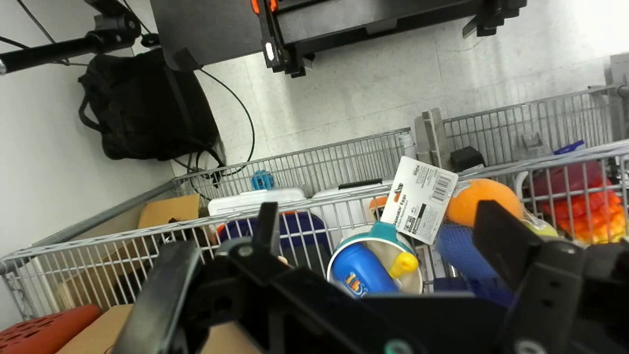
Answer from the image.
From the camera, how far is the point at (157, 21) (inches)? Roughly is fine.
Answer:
19 inches.
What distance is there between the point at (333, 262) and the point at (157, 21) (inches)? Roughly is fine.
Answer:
16 inches.
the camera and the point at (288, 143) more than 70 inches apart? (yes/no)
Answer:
No.
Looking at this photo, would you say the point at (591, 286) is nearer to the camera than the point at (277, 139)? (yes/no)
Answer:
Yes.
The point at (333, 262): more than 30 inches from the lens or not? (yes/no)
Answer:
No.
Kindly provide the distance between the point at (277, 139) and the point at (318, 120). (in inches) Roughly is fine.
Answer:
6 inches.
